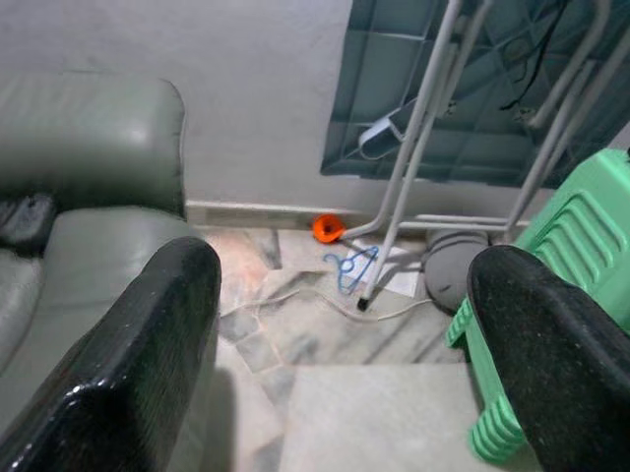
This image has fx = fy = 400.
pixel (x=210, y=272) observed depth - 9.3 cm
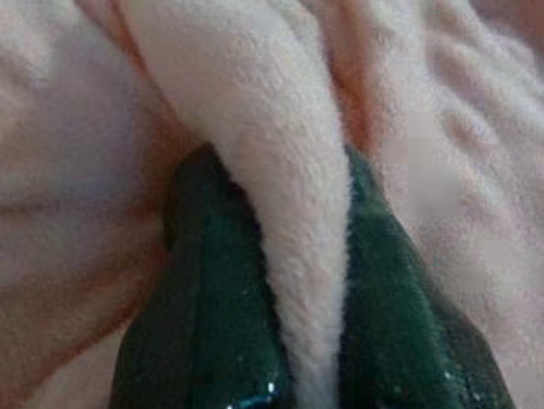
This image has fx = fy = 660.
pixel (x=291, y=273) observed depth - 6.5 cm
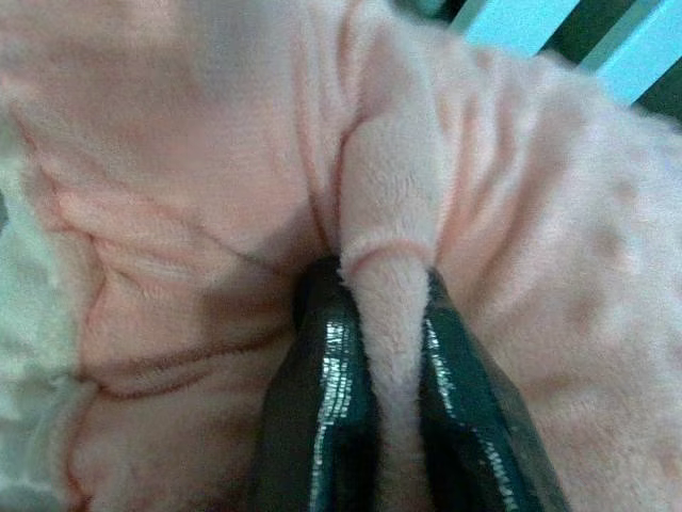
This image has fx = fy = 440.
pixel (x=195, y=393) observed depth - 8.8 cm
